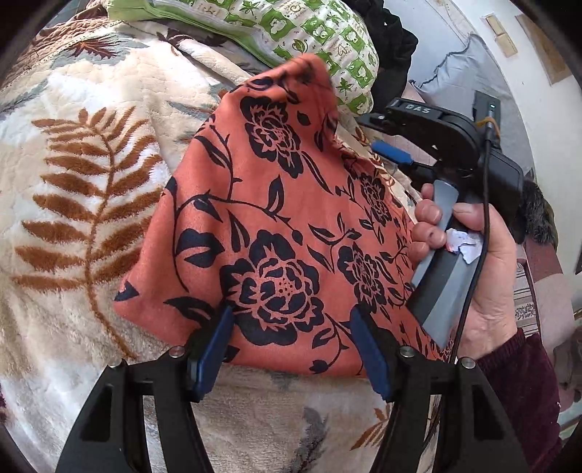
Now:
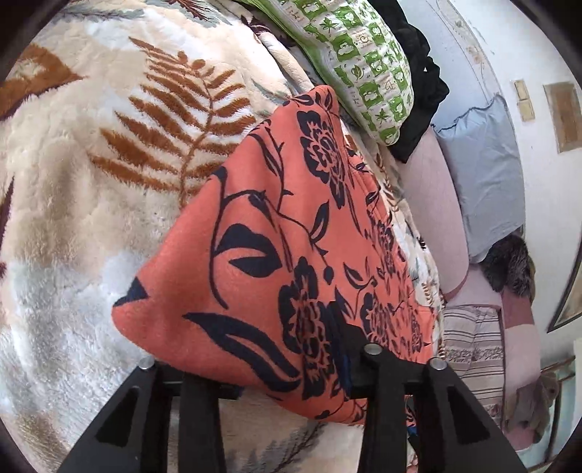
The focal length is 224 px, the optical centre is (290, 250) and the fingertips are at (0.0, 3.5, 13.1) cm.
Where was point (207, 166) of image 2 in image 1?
[111, 238]
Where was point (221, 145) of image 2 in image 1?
[127, 205]
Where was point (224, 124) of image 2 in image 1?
[130, 176]
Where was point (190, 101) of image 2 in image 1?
[89, 169]
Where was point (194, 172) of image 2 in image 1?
[100, 251]
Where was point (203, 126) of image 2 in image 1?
[103, 191]
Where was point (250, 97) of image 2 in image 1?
[163, 125]
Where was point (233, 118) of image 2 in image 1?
[138, 164]
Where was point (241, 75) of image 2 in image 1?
[146, 107]
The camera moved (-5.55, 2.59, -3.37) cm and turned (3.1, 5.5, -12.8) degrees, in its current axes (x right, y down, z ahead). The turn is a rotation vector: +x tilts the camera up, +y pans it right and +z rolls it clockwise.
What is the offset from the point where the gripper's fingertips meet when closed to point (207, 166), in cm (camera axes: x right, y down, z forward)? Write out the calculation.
Match in image 1: (111, 238)
Lens distortion: too large to triangulate
Depth by eye ~ 11.9 cm
Right of the camera ~ -4.9 cm
Down from the camera ~ -5.0 cm
Offset = (right, down, depth) - fingertips = (-4.9, -5.0, 11.9) - (0.0, 3.5, 13.1) = (-4.9, -8.5, -1.2) cm
Would closing now pinch that exact spot? no
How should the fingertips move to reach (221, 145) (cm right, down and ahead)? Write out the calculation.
Match in image 1: (127, 205)
Lens distortion: too large to triangulate
Depth by eye ~ 13.2 cm
Right of the camera ~ -4.6 cm
Down from the camera ~ -7.0 cm
Offset = (right, down, depth) - fingertips = (-4.6, -7.0, 13.2) - (0.0, 3.5, 13.1) = (-4.6, -10.5, 0.1) cm
Would closing now pinch that exact spot? no
